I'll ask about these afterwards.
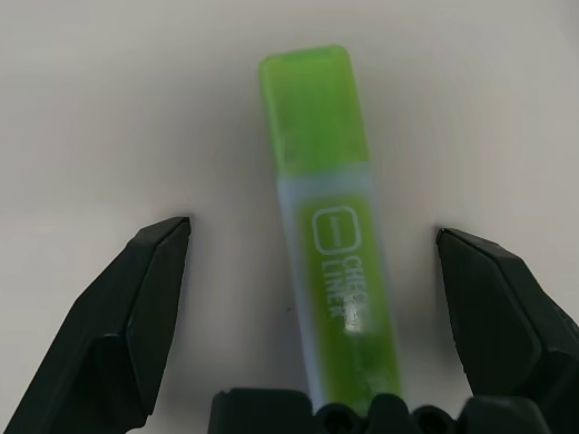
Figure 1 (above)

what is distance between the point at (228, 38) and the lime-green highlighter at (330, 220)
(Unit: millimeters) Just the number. 63
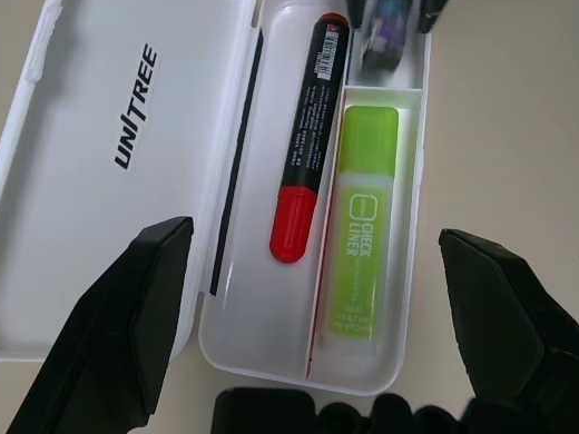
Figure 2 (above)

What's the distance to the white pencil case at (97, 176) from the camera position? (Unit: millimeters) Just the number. 164
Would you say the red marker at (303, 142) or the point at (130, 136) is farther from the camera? red marker at (303, 142)
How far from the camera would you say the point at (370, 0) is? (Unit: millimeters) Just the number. 221
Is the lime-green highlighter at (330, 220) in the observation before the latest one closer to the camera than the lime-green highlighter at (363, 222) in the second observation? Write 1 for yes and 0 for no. 1
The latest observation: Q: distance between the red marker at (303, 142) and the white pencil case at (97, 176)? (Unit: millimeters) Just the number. 89
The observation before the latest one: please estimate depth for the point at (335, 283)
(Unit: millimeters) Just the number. 110
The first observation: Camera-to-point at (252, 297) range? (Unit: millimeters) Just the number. 122
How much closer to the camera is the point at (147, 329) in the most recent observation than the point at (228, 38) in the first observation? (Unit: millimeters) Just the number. 44
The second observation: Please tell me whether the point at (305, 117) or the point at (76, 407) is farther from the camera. point at (305, 117)
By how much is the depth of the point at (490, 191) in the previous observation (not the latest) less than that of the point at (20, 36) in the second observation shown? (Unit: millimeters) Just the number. 142
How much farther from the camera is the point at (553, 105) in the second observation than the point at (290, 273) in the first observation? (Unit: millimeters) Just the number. 81
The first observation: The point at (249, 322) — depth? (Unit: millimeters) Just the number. 121
